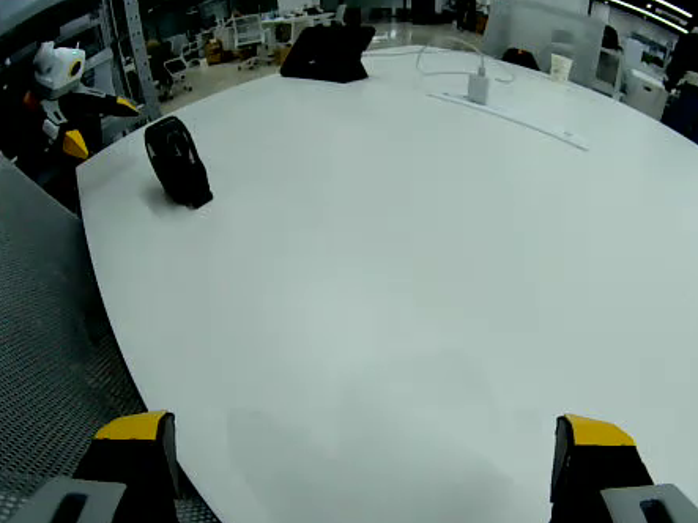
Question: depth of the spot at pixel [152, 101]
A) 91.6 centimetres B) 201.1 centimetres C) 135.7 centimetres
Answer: A)

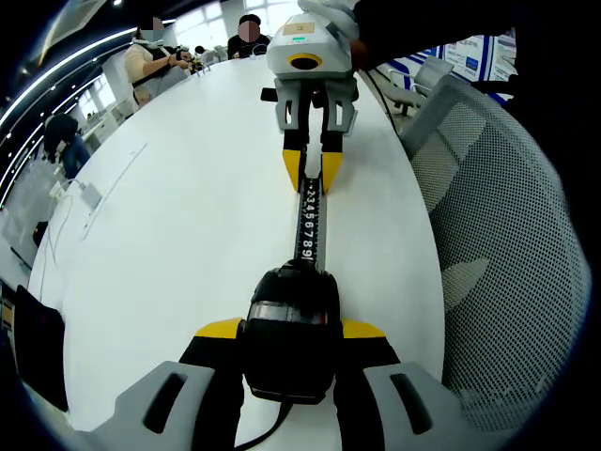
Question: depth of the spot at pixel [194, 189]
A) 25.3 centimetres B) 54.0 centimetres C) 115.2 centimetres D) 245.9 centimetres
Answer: A)

